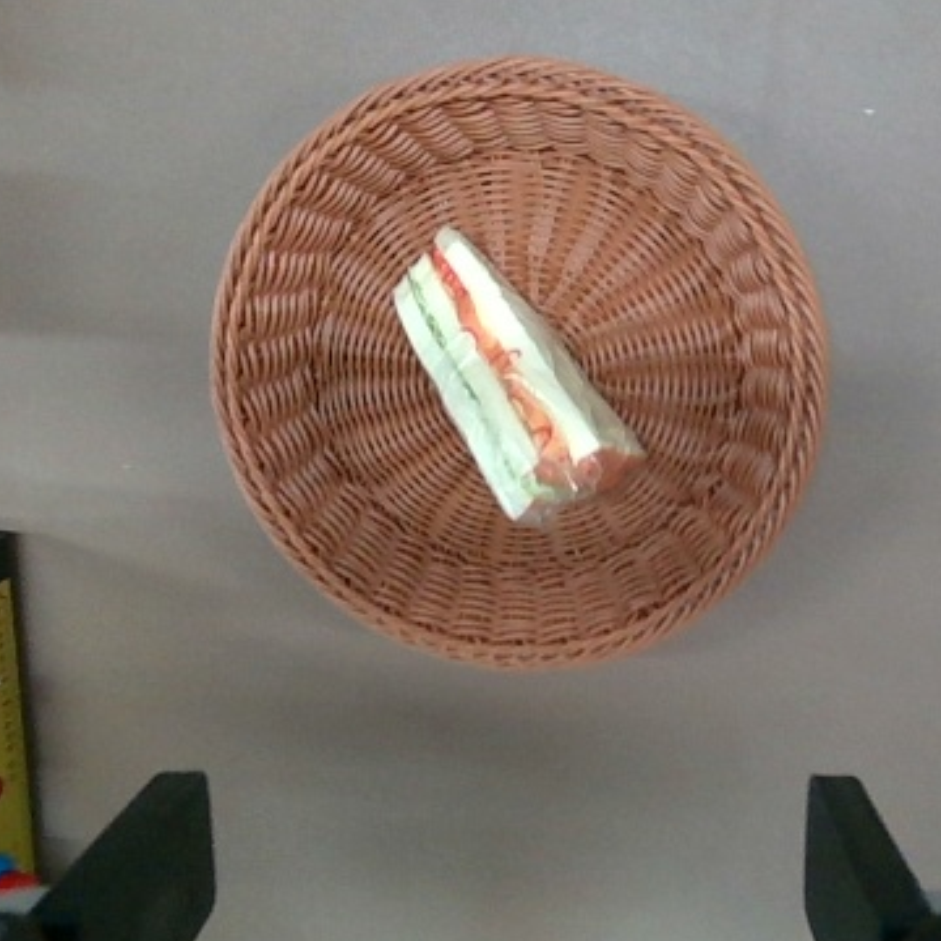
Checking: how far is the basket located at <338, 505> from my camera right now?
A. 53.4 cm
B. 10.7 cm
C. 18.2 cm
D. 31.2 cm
A

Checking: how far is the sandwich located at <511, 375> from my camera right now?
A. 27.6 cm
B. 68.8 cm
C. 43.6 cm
C

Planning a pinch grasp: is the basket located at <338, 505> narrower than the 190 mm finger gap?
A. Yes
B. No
B

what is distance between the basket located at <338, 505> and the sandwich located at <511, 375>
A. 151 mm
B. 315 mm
A

